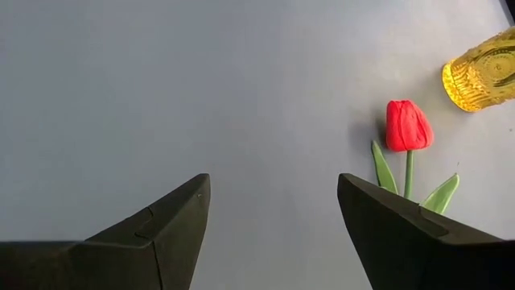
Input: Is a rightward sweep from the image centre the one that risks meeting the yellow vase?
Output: yes
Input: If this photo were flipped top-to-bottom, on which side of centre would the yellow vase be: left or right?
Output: right
